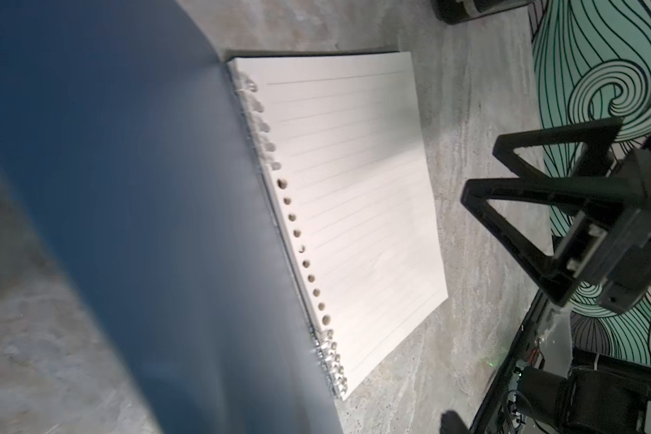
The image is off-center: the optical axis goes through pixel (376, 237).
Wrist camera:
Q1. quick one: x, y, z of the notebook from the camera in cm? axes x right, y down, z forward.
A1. (-2.8, -8.2, 20.2)

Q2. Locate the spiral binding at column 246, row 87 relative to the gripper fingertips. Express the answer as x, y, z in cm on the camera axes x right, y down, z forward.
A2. (-6.7, -12.9, 7.0)

